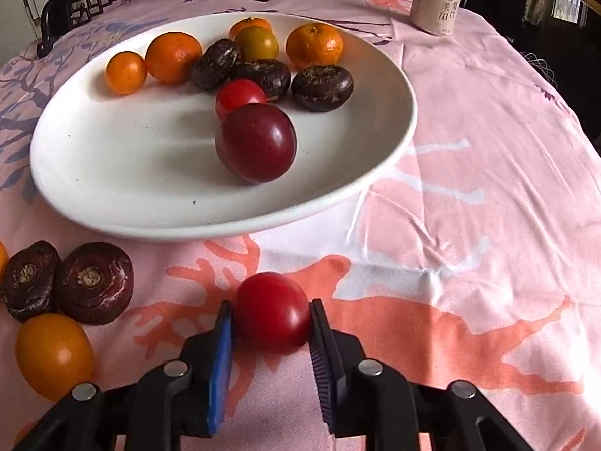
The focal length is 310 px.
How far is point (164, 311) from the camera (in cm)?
12.7
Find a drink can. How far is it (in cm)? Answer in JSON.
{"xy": [437, 3], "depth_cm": 28.0}
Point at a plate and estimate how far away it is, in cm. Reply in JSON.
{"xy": [116, 183], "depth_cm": 16.2}
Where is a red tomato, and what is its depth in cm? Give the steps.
Position in the image: (273, 310)
Opposite edges: (271, 271), (271, 351)
Apparent size = 351 - 271 = 80 px
Real size ≈ 2.9 cm
Depth = focal length × real size / apparent size = 310 × 2.9 / 80 = 11.2 cm
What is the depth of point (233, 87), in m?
0.167
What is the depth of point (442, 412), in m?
0.064
